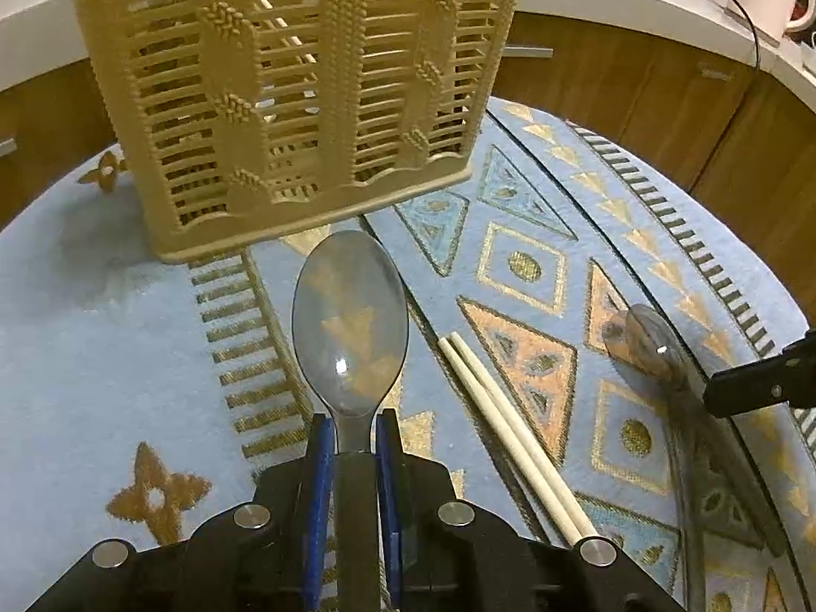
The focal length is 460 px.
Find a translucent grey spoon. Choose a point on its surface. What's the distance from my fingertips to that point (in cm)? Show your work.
Where the fingertips would meet: pixel (356, 435), depth ≈ 13.1 cm
Translucent grey spoon: pixel (349, 329), depth ≈ 12.9 cm
Forward = object depth − fingertip depth = 12.9 − 13.1 = -0.2 cm
Right of the fingertips ≈ -0.2 cm
Down from the fingertips ≈ -3.1 cm
Straight-line distance = √(forward² + right² + down²) = √((-0.2)² + (-0.2)² + (-3.1)²) = 3.1 cm
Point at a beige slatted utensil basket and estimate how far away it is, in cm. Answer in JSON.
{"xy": [298, 74], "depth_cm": 15.8}
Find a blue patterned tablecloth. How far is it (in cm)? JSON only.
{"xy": [58, 358], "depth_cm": 18.2}
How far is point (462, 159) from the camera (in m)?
0.25
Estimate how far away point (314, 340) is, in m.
0.13
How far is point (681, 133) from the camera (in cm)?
59.9
